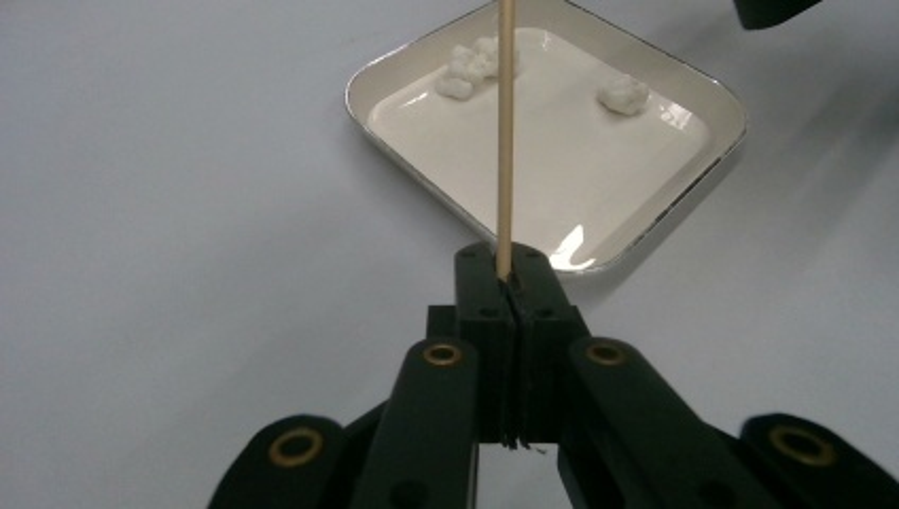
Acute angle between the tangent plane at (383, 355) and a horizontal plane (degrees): 0
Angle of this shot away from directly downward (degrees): 33
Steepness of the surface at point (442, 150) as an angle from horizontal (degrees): 1
